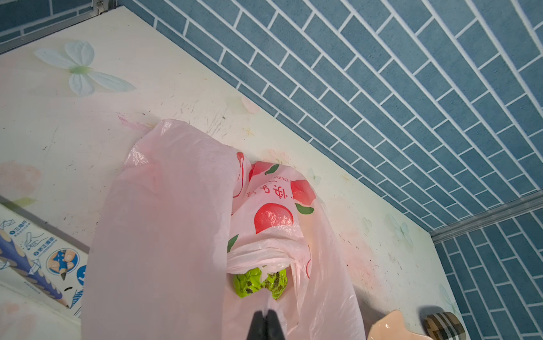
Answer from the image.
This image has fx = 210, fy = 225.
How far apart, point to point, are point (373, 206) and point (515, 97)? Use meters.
About 0.370 m
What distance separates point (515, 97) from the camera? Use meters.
About 0.506 m
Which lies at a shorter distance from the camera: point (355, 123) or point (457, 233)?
Point (355, 123)
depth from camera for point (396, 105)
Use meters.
About 0.555 m
